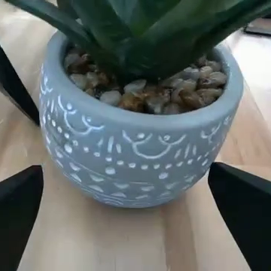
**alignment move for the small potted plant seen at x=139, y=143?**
1mm to the right, then 24mm up

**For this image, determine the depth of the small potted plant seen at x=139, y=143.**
85mm

